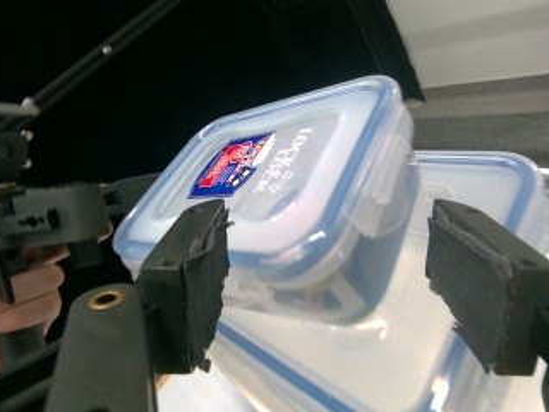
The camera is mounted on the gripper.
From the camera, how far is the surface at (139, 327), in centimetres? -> Roughly 6.2 centimetres.
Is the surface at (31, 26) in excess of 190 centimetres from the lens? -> no
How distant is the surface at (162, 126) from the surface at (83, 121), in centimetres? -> Roughly 21.4 centimetres in a straight line.
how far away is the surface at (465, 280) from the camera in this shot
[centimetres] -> Roughly 7.8 centimetres.
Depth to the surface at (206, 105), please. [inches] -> 48.5 inches or so.
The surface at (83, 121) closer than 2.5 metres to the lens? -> yes
